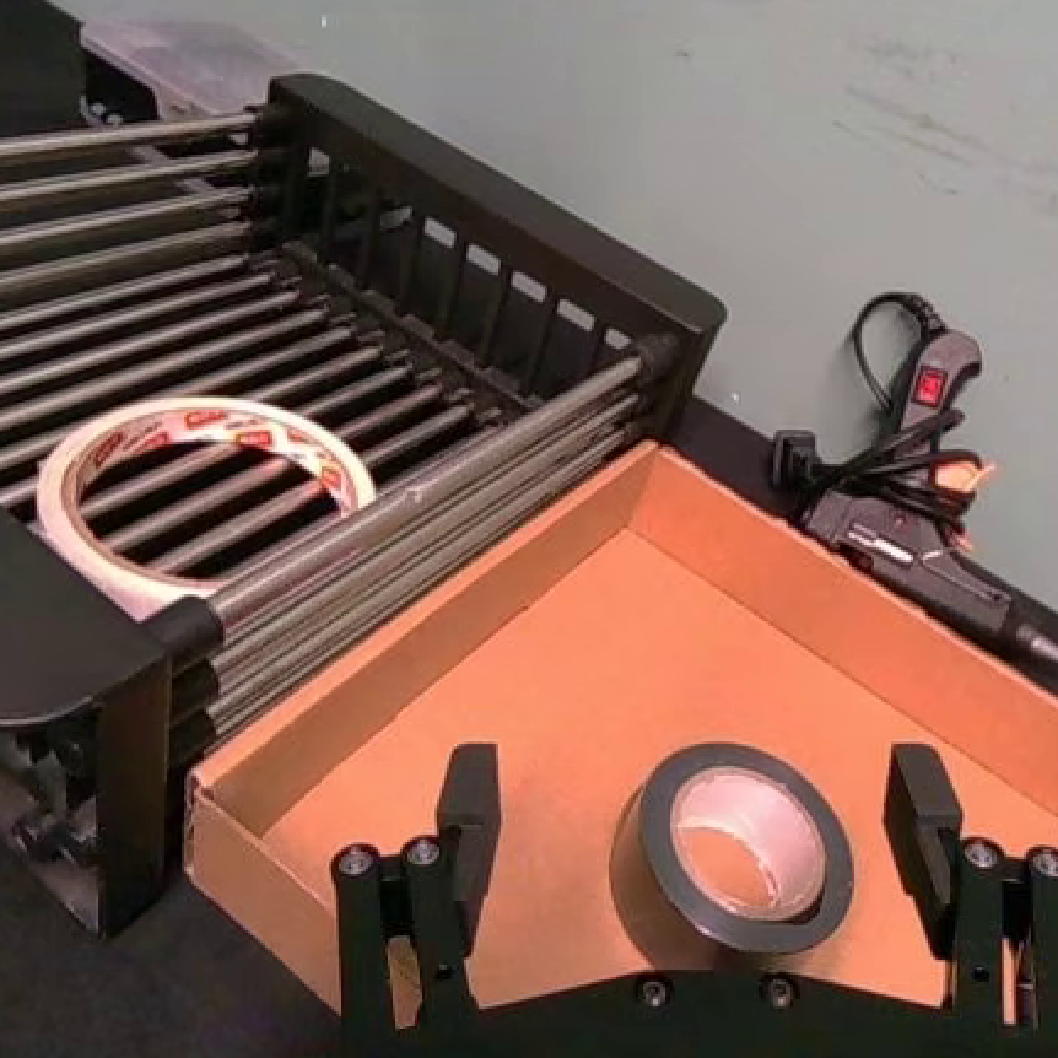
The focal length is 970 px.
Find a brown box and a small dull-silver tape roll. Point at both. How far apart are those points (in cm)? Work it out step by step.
Brown box: pixel (659, 617), depth ~ 34.2 cm
Small dull-silver tape roll: pixel (735, 850), depth ~ 27.6 cm
Offset in the image plane ~ 6.2 cm
Depth offset = 34.2 - 27.6 = 6.6 cm
Distance = sqrt(offset in the image plane**2 + depth offset**2) = sqrt(6.2**2 + 6.6**2) = 9.1 cm
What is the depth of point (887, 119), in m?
0.377
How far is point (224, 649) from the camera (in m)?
0.198
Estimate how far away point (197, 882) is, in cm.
22.2
